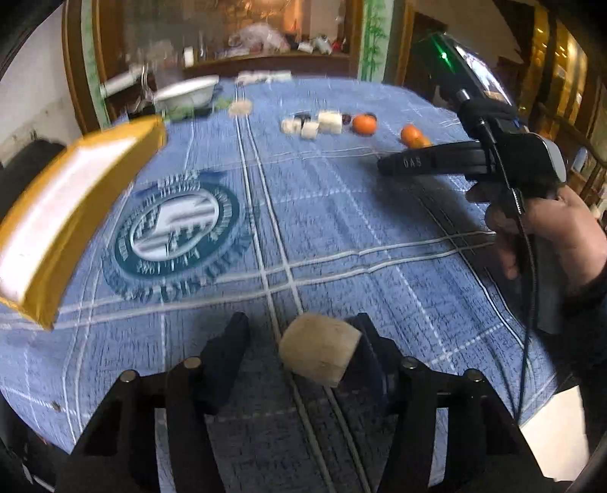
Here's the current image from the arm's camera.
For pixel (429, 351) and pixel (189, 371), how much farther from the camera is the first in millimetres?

44

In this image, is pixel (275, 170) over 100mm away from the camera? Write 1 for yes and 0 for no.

1

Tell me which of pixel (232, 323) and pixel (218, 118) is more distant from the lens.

pixel (218, 118)

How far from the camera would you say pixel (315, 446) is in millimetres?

84

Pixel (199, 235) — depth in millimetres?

165

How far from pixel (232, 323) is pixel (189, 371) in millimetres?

38

